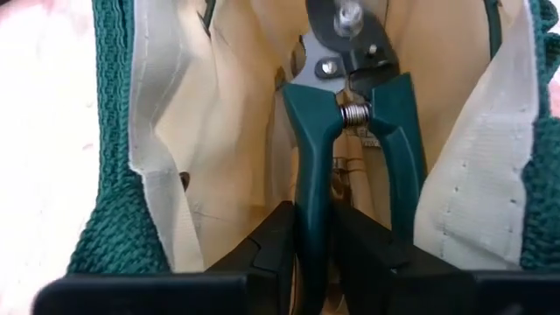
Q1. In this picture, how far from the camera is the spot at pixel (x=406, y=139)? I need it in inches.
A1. Roughly 4.2 inches.

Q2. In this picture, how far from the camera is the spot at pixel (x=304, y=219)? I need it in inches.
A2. Roughly 3.7 inches.

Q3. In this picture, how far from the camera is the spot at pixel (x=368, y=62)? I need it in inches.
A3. Roughly 4.4 inches.

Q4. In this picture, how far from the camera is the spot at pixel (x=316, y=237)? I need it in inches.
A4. Roughly 3.7 inches.

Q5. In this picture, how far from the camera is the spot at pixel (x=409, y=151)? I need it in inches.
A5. Roughly 4.2 inches.

